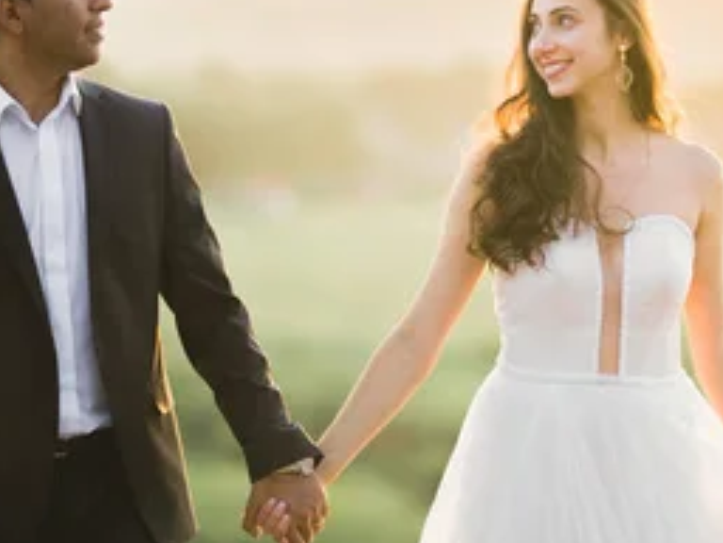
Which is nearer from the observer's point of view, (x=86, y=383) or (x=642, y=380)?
(x=86, y=383)

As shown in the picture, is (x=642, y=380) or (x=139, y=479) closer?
(x=139, y=479)

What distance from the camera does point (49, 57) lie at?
406cm

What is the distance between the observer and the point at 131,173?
4.07 m

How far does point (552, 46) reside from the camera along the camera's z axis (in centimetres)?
482

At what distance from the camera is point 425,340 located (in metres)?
4.93

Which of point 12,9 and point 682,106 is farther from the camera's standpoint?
point 682,106

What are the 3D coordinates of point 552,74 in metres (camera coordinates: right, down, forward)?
(0.50, -0.52, 4.83)

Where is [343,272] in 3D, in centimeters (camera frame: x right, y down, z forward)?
(-22, 2, 2246)

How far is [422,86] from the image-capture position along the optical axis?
24.3 metres

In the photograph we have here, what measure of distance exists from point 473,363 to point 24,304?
726 inches

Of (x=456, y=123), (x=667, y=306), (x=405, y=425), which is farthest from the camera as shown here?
(x=456, y=123)

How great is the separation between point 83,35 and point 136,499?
39.9 inches

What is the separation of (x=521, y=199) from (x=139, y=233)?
1.13 meters

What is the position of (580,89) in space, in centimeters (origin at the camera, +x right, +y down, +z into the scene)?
(59, -49, 497)

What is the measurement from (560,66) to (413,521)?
1462 cm

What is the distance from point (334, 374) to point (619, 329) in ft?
53.9

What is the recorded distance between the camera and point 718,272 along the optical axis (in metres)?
4.94

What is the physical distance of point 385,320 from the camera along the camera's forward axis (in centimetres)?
2227

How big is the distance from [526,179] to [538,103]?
29 centimetres

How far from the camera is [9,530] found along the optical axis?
13.0 ft

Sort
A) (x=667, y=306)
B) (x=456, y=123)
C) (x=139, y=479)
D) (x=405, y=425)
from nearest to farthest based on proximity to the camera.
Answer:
(x=139, y=479)
(x=667, y=306)
(x=405, y=425)
(x=456, y=123)

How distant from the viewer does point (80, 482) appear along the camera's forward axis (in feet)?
13.2
